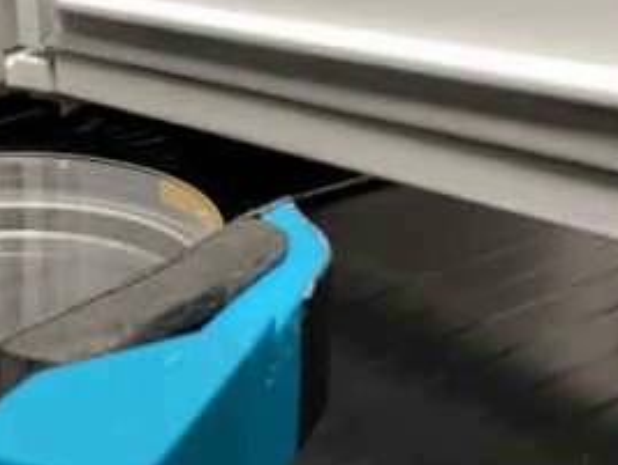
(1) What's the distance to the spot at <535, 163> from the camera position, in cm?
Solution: It's 29.3 cm away.
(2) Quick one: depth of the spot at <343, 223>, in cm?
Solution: 40.0 cm from the camera.
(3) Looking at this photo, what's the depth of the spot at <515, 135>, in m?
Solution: The depth is 0.292 m.
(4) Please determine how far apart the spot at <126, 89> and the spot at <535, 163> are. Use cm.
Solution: About 18.3 cm apart.
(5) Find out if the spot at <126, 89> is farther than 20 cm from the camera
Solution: Yes
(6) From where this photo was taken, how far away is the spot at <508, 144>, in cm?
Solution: Estimated at 29.4 cm.
